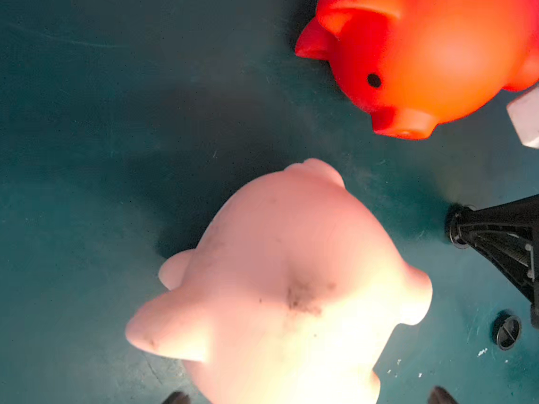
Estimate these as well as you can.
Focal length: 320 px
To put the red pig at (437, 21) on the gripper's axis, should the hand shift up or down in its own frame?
In the gripper's frame, pointing straight at the red pig at (437, 21) requires the gripper to move up.
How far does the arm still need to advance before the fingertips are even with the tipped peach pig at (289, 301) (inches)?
0.8 in or so.
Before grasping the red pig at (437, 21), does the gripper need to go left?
no
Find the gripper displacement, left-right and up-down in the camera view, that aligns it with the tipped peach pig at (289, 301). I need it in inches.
0.2 in left and 0.4 in up, then it's aligned.
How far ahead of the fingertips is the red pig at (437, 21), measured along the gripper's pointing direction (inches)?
The red pig at (437, 21) is 3.2 in ahead.
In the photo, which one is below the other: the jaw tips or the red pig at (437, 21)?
In the photo, the jaw tips are below the red pig at (437, 21).
